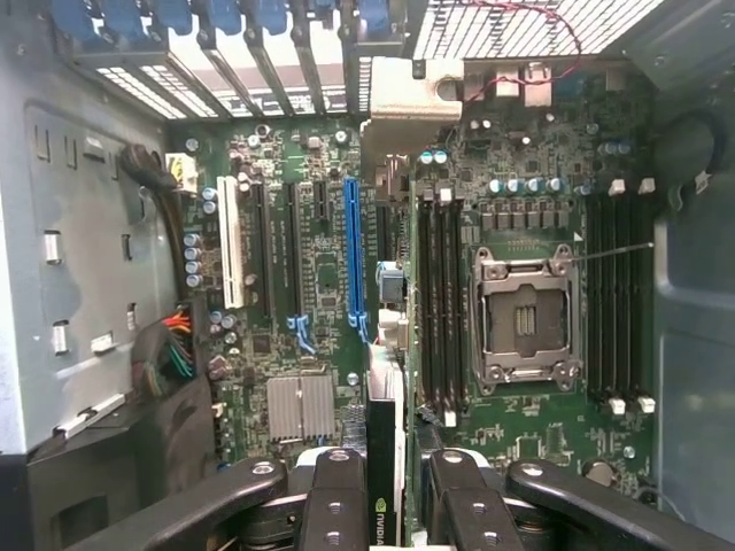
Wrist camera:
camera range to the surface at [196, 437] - 262 mm
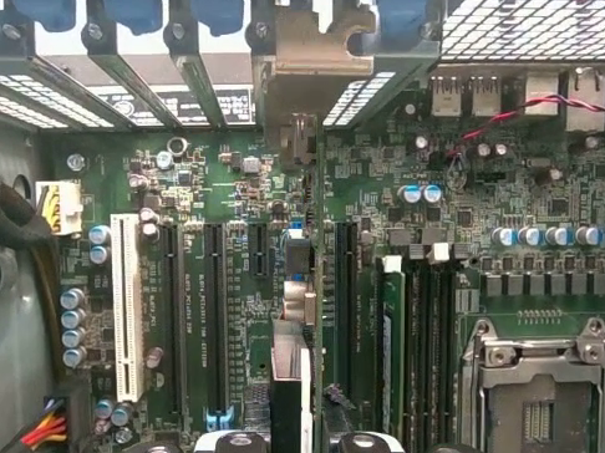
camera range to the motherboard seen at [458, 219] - 238 mm
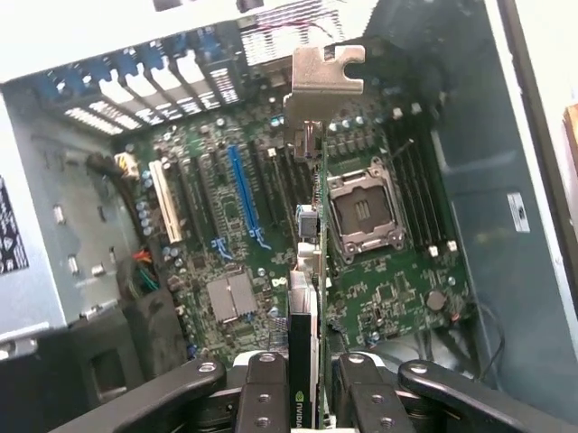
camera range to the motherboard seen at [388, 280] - 381 mm
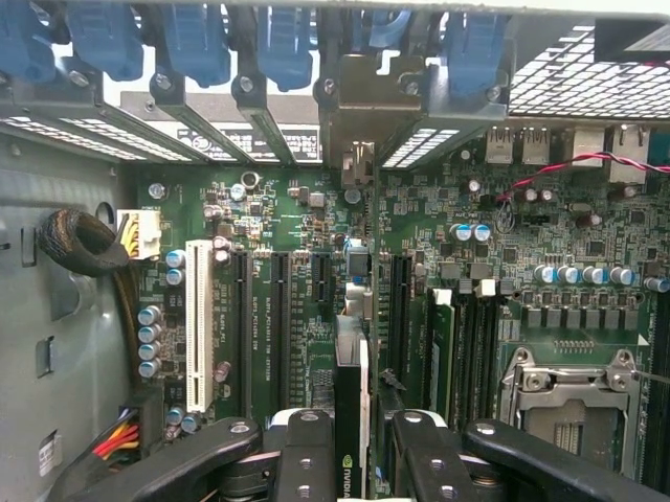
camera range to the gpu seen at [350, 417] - 126 mm
